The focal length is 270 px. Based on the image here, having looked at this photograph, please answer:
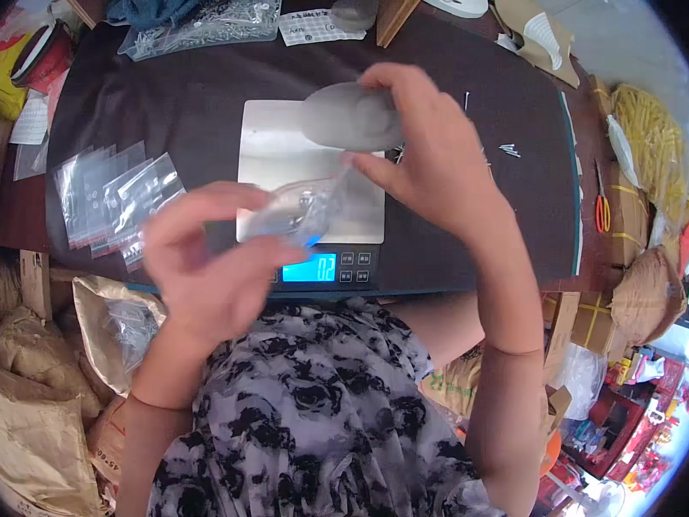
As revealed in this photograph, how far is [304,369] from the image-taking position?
0.953ft

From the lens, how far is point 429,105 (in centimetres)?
13.3

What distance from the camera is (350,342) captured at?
33.9 centimetres

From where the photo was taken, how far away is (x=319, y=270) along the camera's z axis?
303 mm

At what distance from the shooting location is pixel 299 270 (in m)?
0.299

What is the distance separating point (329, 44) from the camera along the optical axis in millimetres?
277

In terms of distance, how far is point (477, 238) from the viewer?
0.168 m

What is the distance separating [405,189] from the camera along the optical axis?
0.171 metres

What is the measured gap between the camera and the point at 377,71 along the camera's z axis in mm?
142
